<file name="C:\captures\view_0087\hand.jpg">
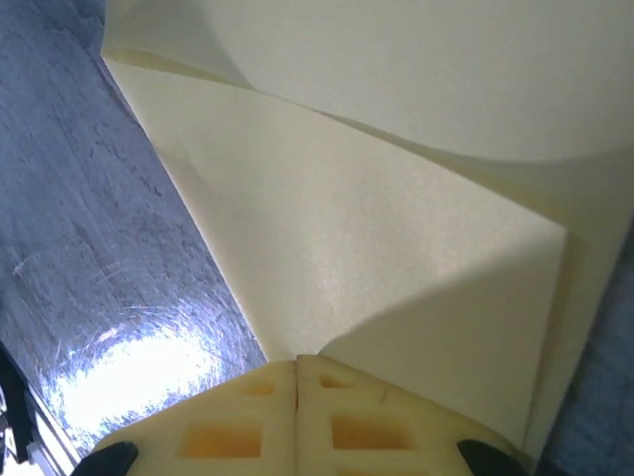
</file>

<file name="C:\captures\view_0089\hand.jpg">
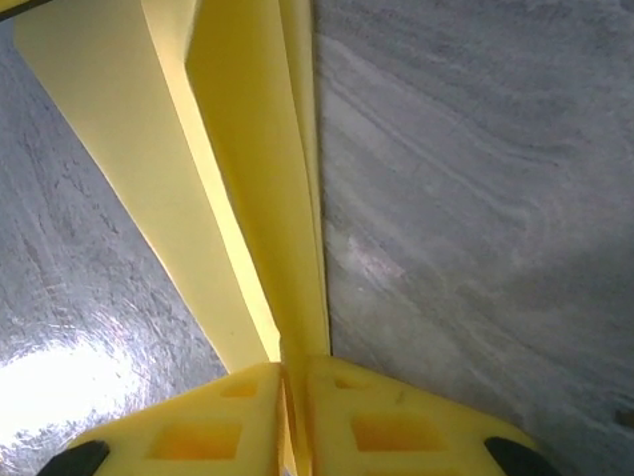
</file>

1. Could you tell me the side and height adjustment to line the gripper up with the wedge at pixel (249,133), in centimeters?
Needs 1 cm left and 4 cm up to point at the wedge at pixel (249,133).
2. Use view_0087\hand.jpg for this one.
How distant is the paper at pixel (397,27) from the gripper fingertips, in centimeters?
Distance is 6 cm.
